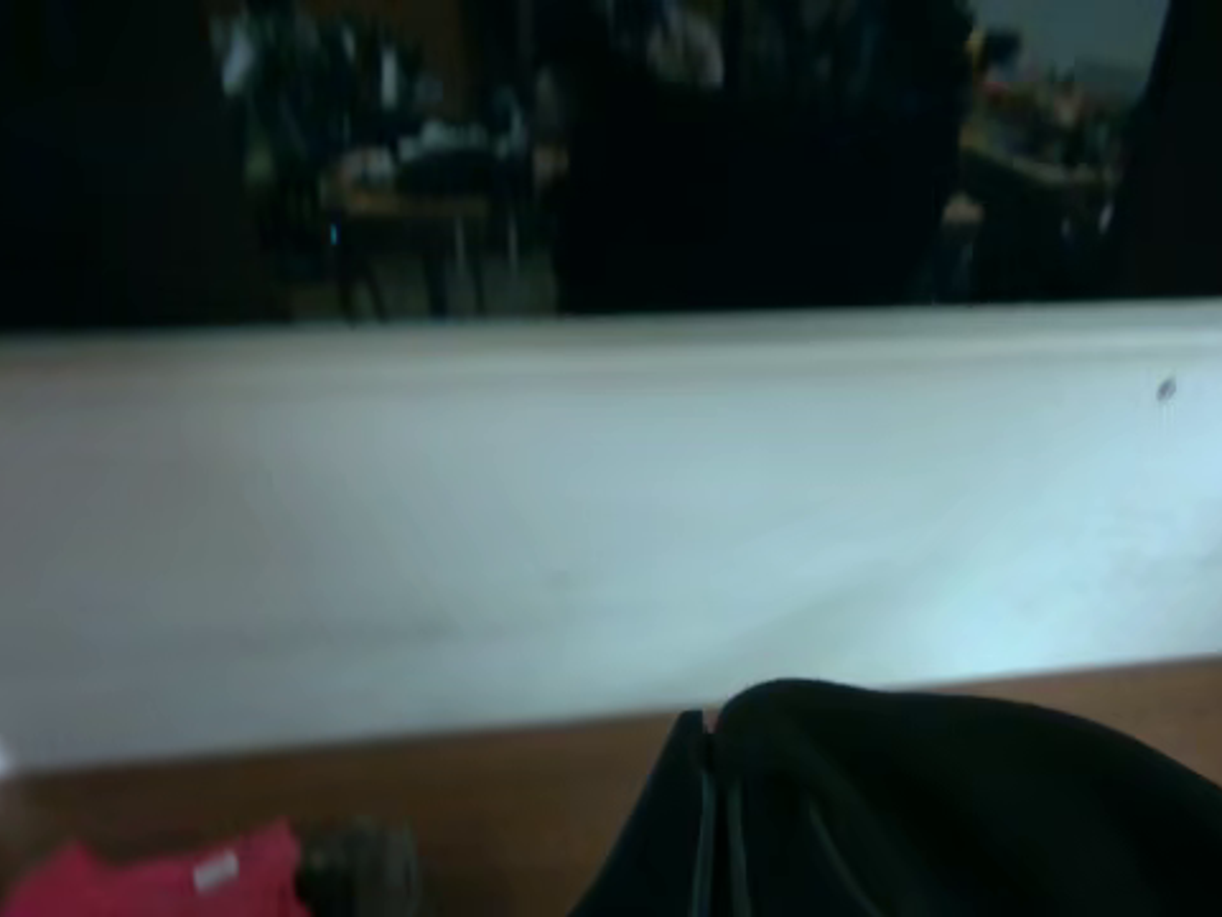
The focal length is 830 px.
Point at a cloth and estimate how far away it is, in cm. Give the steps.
Position in the image: (227, 880)
Edge pixels: (36, 869), (294, 869)
Size in pixels = 294 − 36 = 258 px
Real size ≈ 15.0 cm
Distance = focal length × real size / size in pixels = 830 × 15.0 / 258 = 48.3 cm
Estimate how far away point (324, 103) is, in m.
0.54
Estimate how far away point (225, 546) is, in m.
0.65
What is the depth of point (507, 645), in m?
0.75
